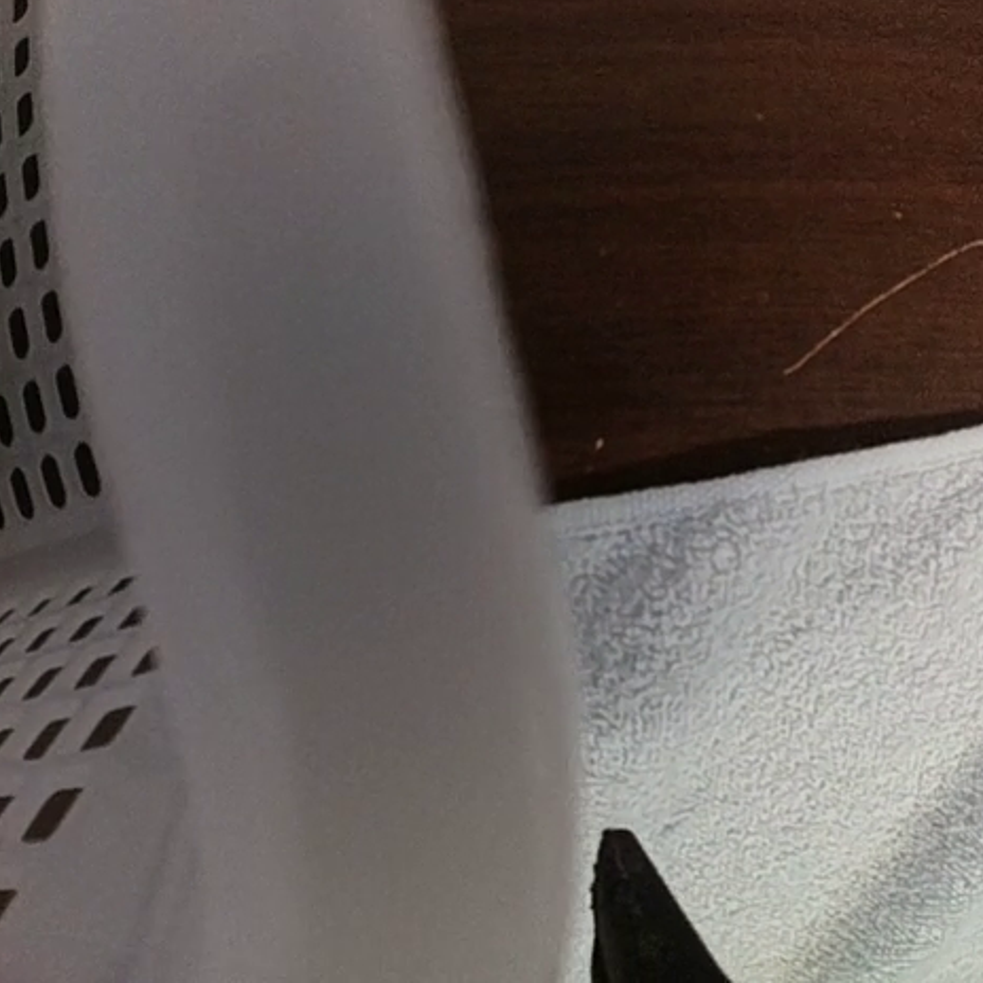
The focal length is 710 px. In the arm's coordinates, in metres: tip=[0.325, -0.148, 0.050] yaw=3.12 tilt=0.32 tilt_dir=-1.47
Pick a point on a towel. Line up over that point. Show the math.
Towel: at (878, 666)
Spot straight below the gripper: (523, 742)
Offset right in the picture ≈ 0.073 m
Offset up in the picture ≈ 0.015 m
Picture right, in the arm's axes = (cos(yaw), sin(yaw)) = (cos(3.12), sin(3.12)) = (-1.000, 0.022)
Picture up, in the arm's axes = (-sin(yaw), cos(yaw)) = (-0.022, -1.000)
Move = offset right × picture right + offset up × picture up = 0.073 × (-1.000, 0.022) + 0.015 × (-0.022, -1.000) = (-0.073, -0.013) m
Goal = tip + move = (0.325, -0.148) + (-0.073, -0.013) = (0.252, -0.161) m
Length of the move = √((-0.073)² + (-0.013)²) = 0.074 m
Lined up before moving (within 0.02 m)? 0.074 ≥ 0.02, so no
